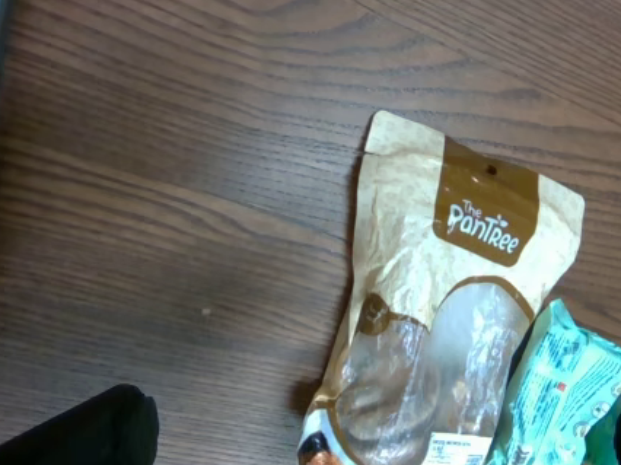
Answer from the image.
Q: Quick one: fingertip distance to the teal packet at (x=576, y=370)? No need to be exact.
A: Estimated at 24 cm.
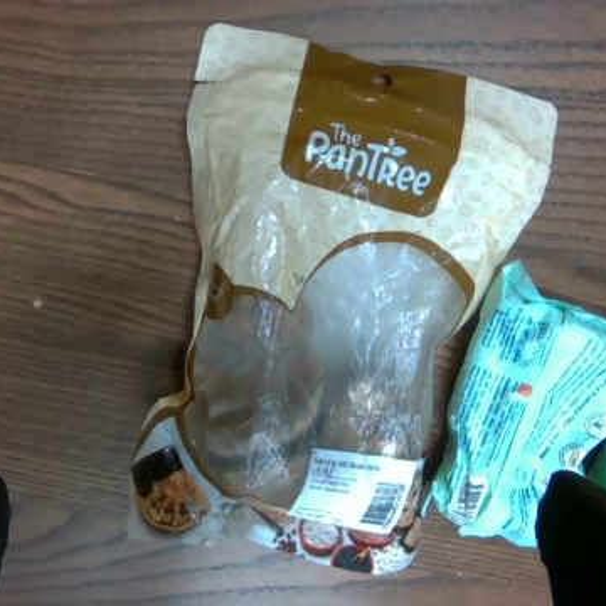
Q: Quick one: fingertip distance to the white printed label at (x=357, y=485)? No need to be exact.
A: Estimated at 15 cm.
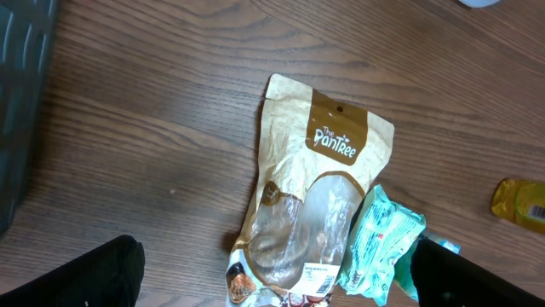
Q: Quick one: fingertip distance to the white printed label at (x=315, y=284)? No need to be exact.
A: Estimated at 21 cm.
